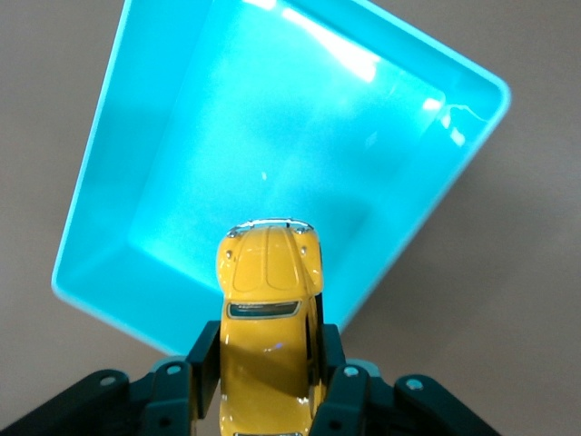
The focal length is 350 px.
Operator: how far away is the yellow beetle car near (270, 317) from the camera in this shot
Answer in cm.
Robot: 14.0 centimeters
Operator: For this image, is the spot at (306, 361) less than 30 centimeters away from the camera? Return a boolean.
Robot: true
Operator: Give the depth of the spot at (223, 58) relative to the camera. Answer in cm.
Robot: 32.5 centimeters
Operator: Guess how far the spot at (456, 145) is from the lens. Answer in cm.
Robot: 25.1 centimeters
